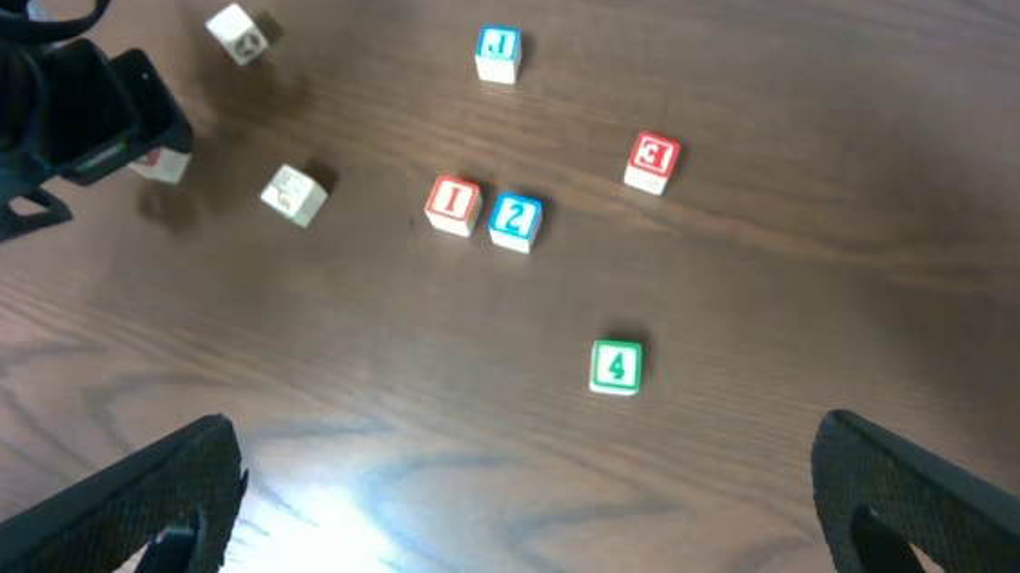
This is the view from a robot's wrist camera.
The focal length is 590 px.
**To guide a person at the camera from the wooden cube @ 294,194 to the white-and-green cube @ 617,356, do I say go right or left?**
right

**If the image were cropped to keep only x < width / 2, would the wooden cube @ 294,194 be cut out?**
no

